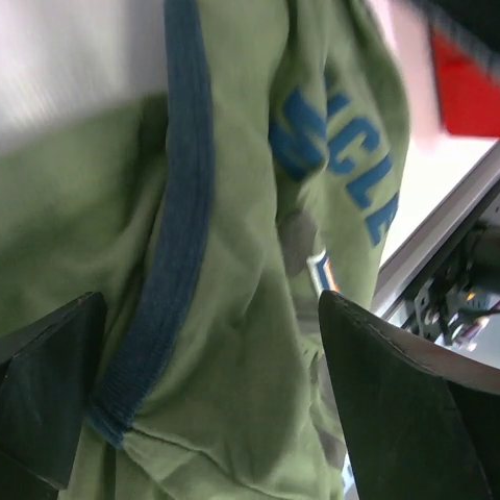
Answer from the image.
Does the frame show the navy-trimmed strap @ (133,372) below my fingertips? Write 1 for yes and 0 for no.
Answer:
1
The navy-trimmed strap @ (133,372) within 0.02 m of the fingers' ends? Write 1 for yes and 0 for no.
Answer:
0
